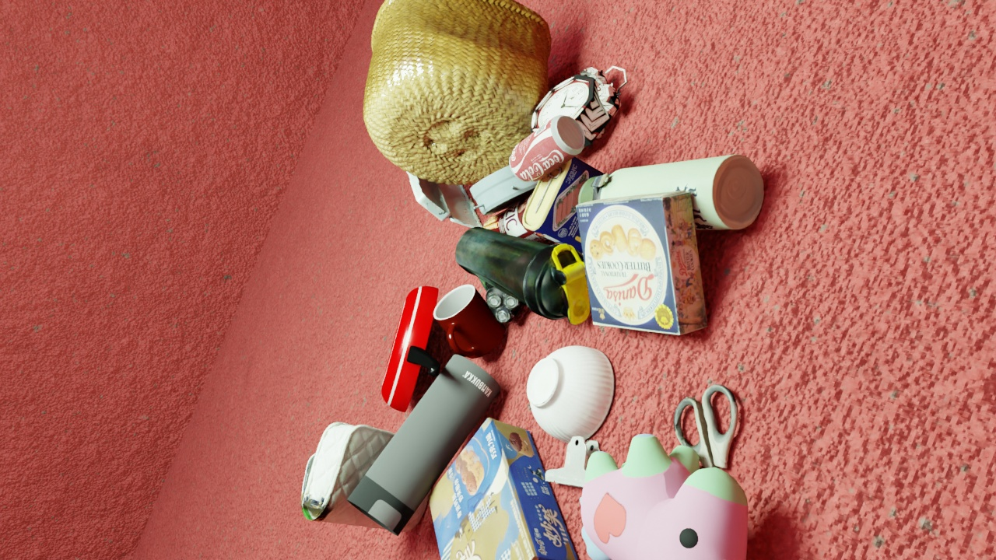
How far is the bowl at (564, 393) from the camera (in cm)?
84.6
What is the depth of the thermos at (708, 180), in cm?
80.9
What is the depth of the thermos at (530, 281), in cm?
95.3
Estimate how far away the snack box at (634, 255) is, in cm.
77.4
